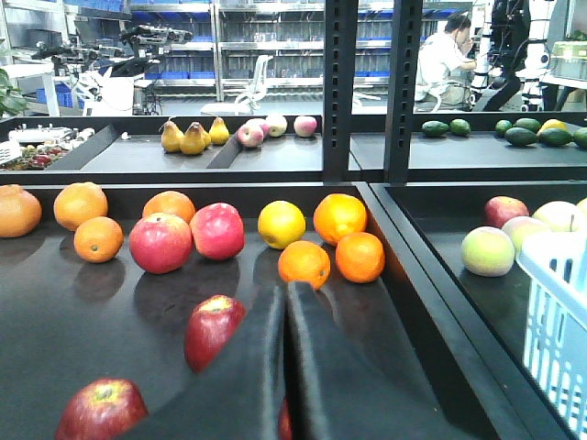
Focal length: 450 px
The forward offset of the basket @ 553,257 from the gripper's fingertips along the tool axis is 0.31 m.
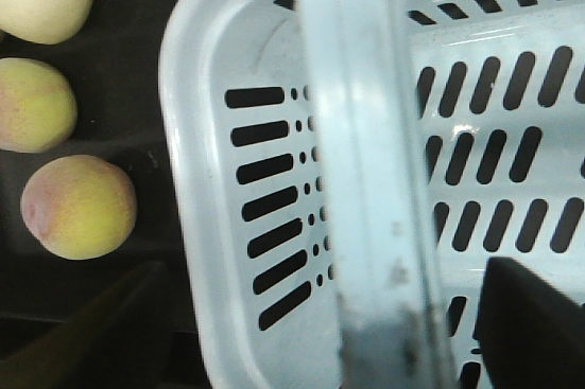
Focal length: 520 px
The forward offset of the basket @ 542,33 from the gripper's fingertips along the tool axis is 0.18 m.
